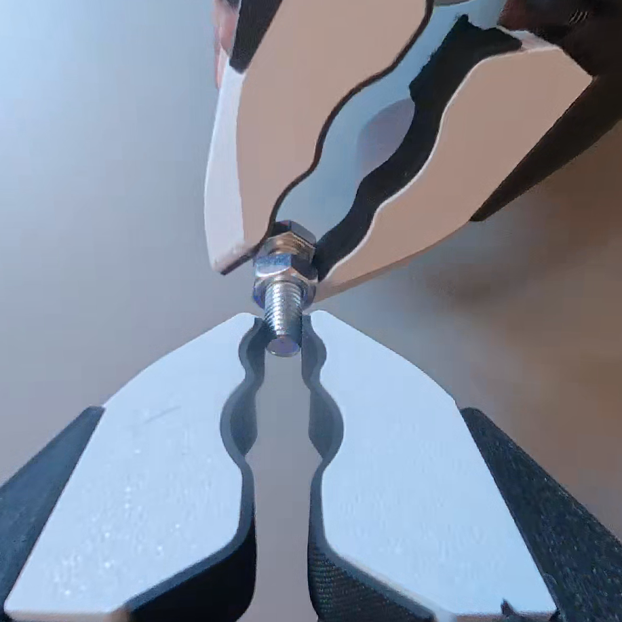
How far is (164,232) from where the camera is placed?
0.751 feet

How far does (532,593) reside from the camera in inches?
2.54

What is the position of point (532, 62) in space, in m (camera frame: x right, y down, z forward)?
(0.048, -0.053, 0.127)

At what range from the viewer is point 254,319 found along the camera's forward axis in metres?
0.122

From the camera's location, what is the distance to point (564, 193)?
0.778 feet

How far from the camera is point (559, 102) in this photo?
0.133 meters

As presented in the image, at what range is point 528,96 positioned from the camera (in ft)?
0.432

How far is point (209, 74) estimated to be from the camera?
0.227 metres

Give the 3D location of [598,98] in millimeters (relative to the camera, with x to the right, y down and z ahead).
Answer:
(66, -48, 135)

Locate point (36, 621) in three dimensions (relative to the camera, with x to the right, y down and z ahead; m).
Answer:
(-0.032, 0.036, 0.058)

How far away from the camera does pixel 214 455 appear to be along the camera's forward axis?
8.3cm

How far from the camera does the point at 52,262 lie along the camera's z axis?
0.227 m
